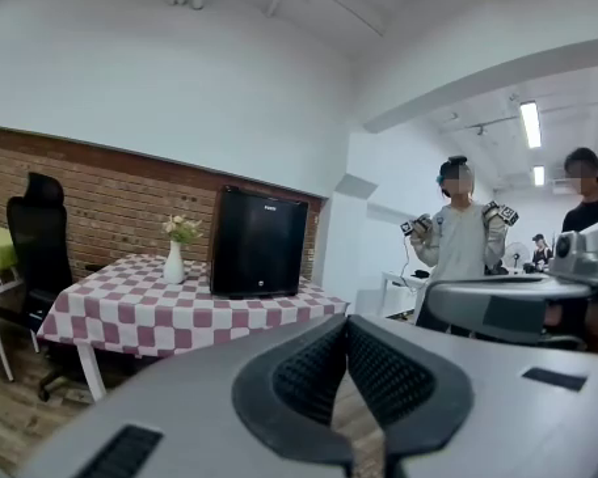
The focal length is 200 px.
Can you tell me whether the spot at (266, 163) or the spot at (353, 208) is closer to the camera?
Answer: spot at (266, 163)
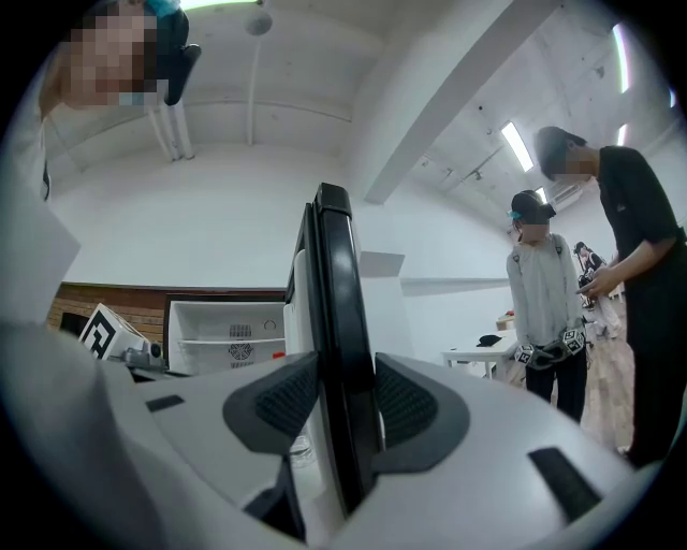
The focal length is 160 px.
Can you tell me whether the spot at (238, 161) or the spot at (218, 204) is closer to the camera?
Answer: spot at (218, 204)
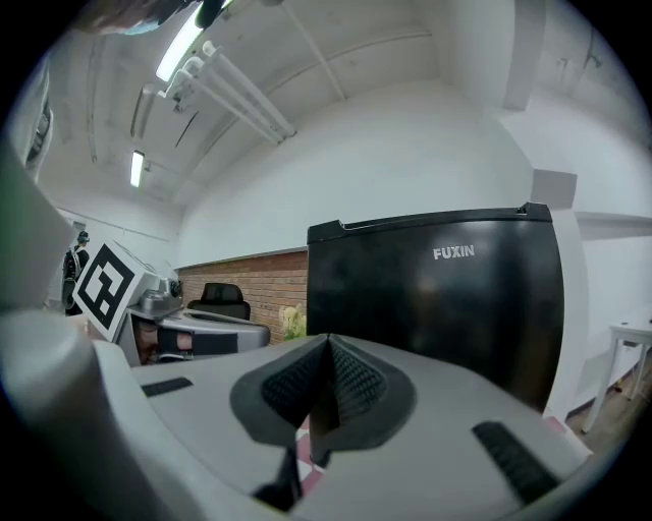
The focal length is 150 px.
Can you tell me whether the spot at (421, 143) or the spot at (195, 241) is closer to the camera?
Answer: spot at (421, 143)
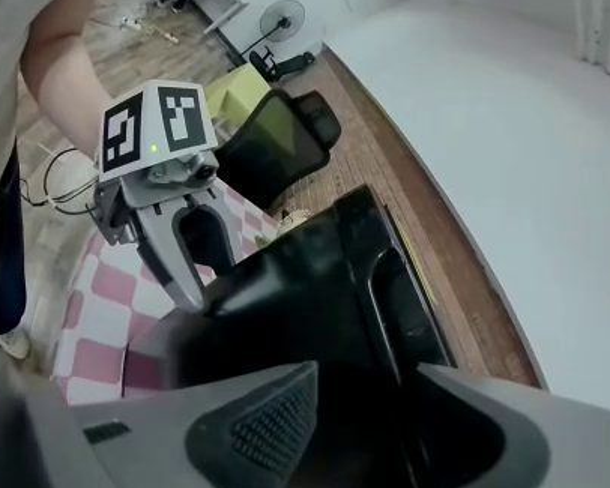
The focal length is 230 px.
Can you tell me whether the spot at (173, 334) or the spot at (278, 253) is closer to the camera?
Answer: spot at (278, 253)
